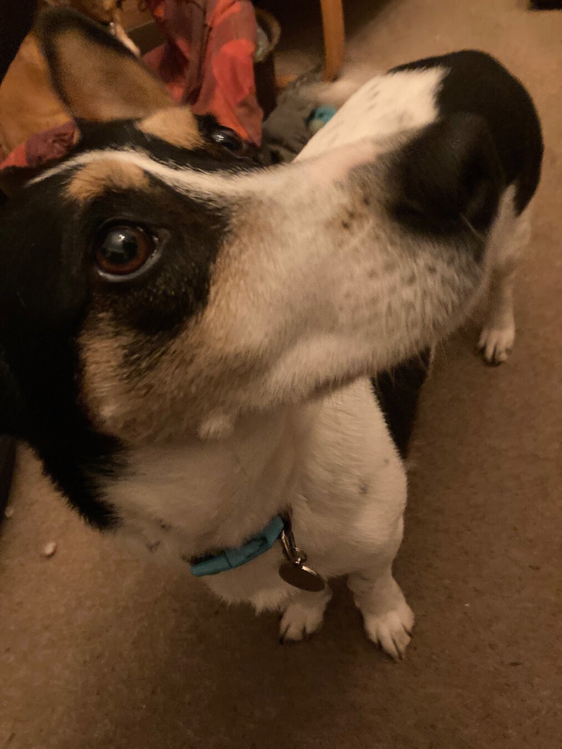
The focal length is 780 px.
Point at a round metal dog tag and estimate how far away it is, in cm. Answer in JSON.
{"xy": [301, 577], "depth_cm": 44.4}
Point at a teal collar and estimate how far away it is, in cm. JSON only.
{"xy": [239, 551], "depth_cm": 41.4}
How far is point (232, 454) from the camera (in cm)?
36.4
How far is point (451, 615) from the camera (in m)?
0.562
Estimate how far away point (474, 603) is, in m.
0.561
